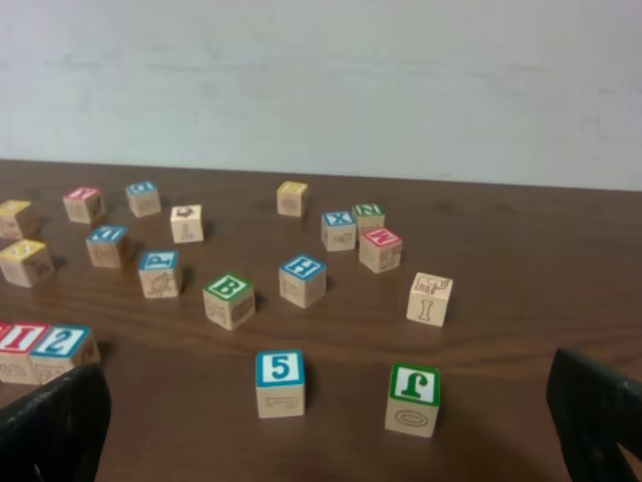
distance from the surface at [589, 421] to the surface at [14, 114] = 768 mm
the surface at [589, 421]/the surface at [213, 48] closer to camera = The surface at [589, 421]
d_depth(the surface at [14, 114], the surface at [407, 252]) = 173 mm
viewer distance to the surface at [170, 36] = 548 mm
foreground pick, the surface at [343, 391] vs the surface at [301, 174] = The surface at [343, 391]
